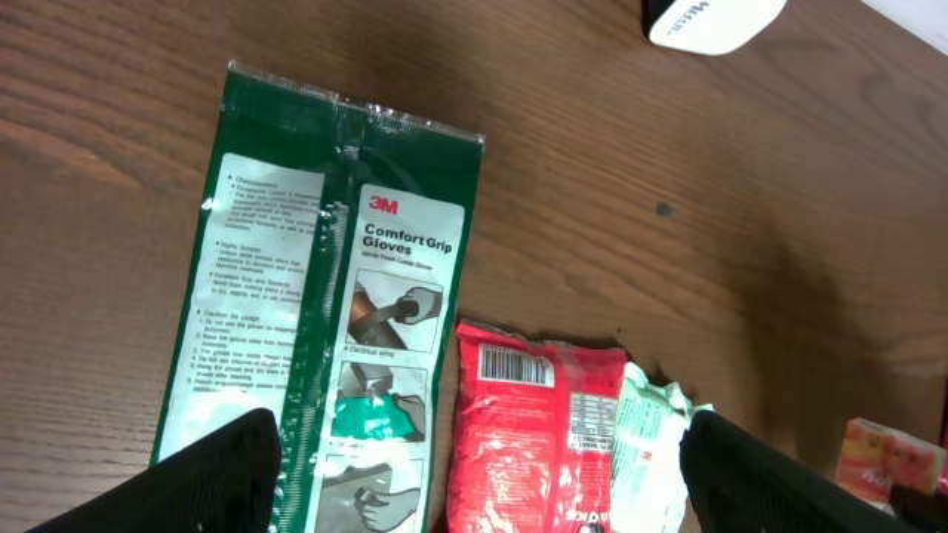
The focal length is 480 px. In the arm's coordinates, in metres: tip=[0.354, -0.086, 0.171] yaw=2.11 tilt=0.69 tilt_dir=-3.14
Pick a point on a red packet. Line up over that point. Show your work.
Red packet: at (886, 459)
Going straight down, the gripper lands at: (350, 371)
Gap right in the image: about 0.348 m
Gap up in the image: about -0.064 m
Image right, in the arm's axes = (cos(yaw), sin(yaw)) = (cos(2.11), sin(2.11)) = (-0.513, 0.858)
Image up, in the arm's axes = (-sin(yaw), cos(yaw)) = (-0.858, -0.513)
Move = gap right * image right + gap up * image up = 0.348 * (-0.513, 0.858) + (-0.064) * (-0.858, -0.513) = (-0.124, 0.331) m
New position = tip + move = (0.354, -0.086) + (-0.124, 0.331) = (0.230, 0.245) m
Distance to move = sqrt((-0.124)^2 + 0.331^2) = 0.353 m
Already lined up (within 0.02 m)? 0.353 >= 0.02, so no
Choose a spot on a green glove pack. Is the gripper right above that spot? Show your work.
Green glove pack: at (341, 191)
Going straight down, the gripper lands at: (350, 371)
Gap right in the image: about -0.008 m
Gap up in the image: about 0.093 m
Image right, in the arm's axes = (cos(yaw), sin(yaw)) = (cos(2.11), sin(2.11)) = (-0.513, 0.858)
Image up, in the arm's axes = (-sin(yaw), cos(yaw)) = (-0.858, -0.513)
Move = gap right * image right + gap up * image up = -0.008 * (-0.513, 0.858) + 0.093 * (-0.858, -0.513) = (-0.076, -0.055) m
New position = tip + move = (0.354, -0.086) + (-0.076, -0.055) = (0.278, -0.141) m
Distance to move = sqrt((-0.076)^2 + (-0.055)^2) = 0.094 m
Lined up (within 0.02 m)? 0.094 >= 0.02, so no
